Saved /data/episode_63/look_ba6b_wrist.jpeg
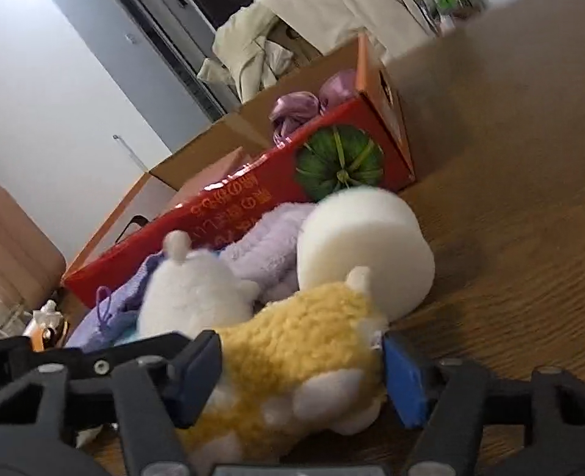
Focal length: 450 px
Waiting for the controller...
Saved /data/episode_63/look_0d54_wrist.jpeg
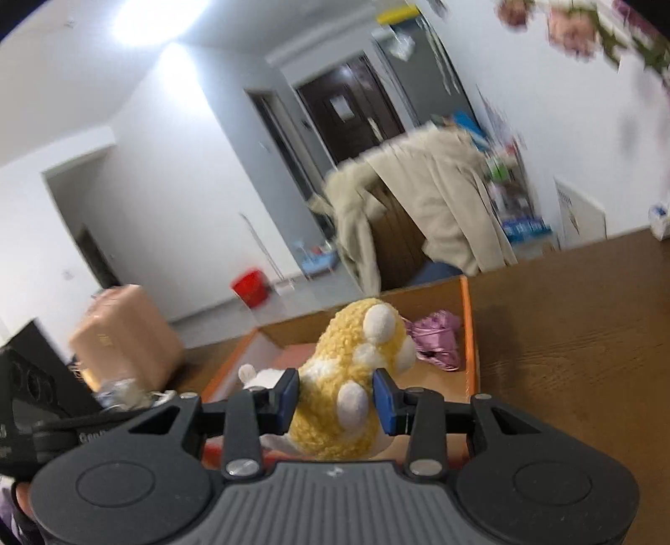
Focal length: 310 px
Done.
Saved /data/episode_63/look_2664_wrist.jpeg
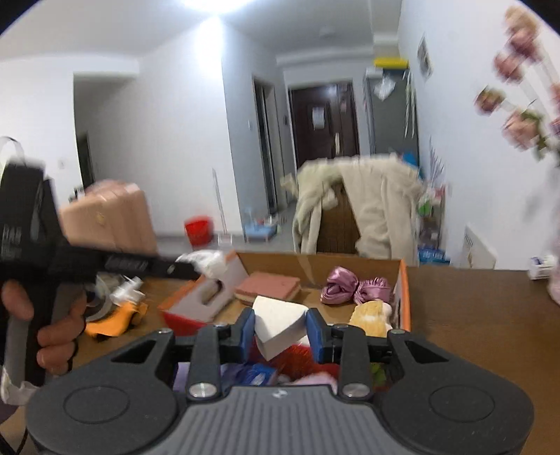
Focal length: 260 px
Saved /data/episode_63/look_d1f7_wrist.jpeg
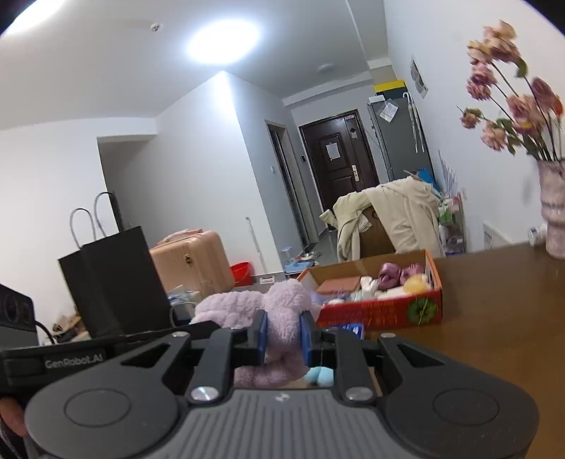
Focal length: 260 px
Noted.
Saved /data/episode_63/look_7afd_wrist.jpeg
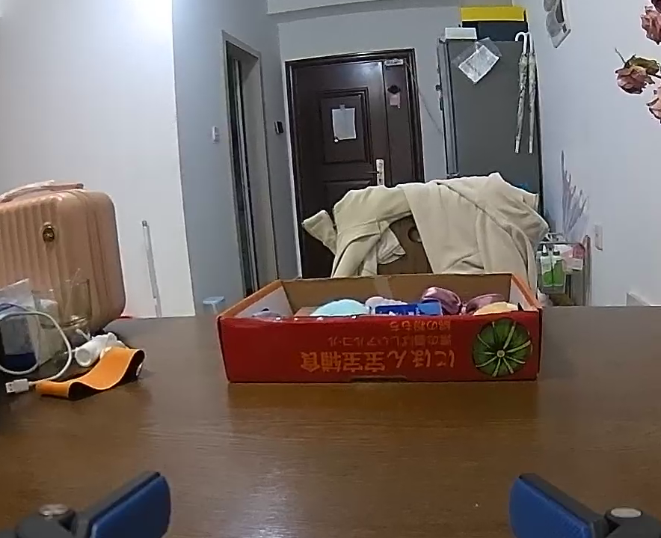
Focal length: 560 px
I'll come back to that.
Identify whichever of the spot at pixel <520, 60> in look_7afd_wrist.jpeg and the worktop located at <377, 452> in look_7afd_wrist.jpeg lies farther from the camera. spot at pixel <520, 60> in look_7afd_wrist.jpeg
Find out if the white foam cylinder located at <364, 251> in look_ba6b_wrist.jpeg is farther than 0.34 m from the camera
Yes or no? no
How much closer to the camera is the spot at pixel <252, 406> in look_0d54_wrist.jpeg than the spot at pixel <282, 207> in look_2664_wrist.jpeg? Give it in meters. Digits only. 4.17
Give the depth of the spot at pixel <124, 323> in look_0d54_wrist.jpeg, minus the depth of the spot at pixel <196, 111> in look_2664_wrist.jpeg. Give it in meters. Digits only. -1.97
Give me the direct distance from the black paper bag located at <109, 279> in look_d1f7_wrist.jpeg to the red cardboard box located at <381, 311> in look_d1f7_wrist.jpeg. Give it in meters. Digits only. 0.56
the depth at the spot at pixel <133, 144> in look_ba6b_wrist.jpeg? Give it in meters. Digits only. 2.83
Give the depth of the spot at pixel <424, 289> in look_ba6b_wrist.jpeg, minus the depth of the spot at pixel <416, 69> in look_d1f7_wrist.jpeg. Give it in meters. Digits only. -1.39
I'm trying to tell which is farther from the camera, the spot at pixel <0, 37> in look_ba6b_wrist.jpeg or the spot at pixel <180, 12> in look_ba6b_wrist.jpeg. spot at pixel <180, 12> in look_ba6b_wrist.jpeg
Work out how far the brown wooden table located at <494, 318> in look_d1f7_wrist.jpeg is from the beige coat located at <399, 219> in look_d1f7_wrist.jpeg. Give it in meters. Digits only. 0.85
